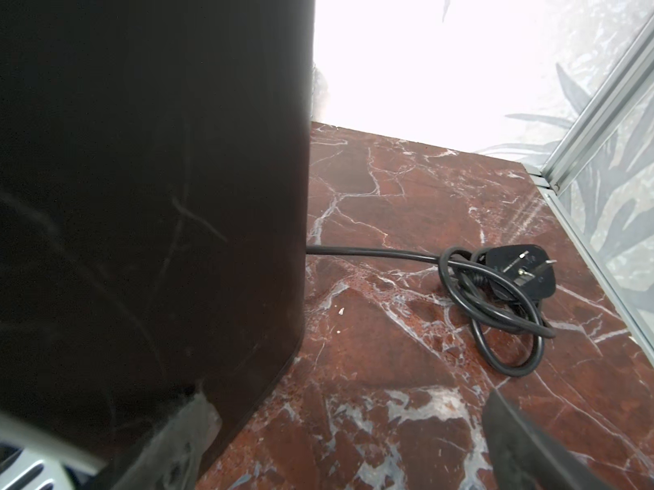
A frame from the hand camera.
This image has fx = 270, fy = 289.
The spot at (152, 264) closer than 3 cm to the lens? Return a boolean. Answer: false
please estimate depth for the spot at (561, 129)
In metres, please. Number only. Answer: 0.393
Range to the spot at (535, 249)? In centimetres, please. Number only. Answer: 20.5
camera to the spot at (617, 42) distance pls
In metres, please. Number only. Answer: 0.321
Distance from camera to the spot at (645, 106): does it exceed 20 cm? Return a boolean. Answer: true
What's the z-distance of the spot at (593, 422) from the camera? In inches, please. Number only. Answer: 6.7
